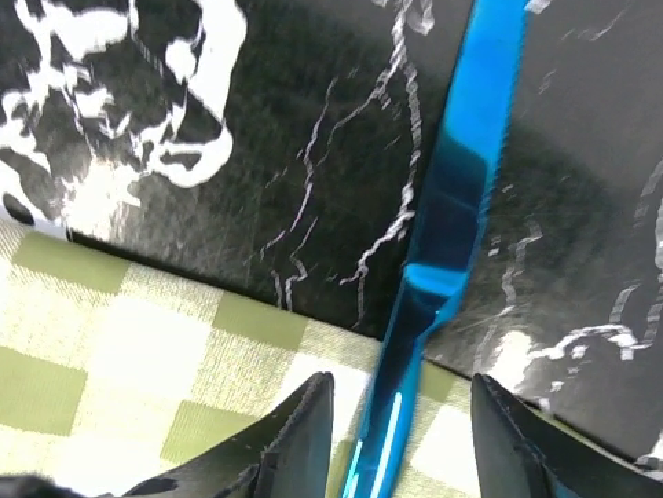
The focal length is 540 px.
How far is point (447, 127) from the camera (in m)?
0.152
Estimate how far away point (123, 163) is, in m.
0.143
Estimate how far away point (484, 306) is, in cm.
17.0
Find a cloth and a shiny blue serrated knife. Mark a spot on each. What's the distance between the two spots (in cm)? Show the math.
Cloth: pixel (109, 367), depth ≈ 15.0 cm
Shiny blue serrated knife: pixel (458, 185), depth ≈ 15.7 cm
Difference across the image ≈ 11.2 cm
Depth difference = 15.7 − 15.0 = 0.7 cm
Total distance = √(difference across the image² + depth difference²) = √(11.2² + 0.7²) = 11.2 cm
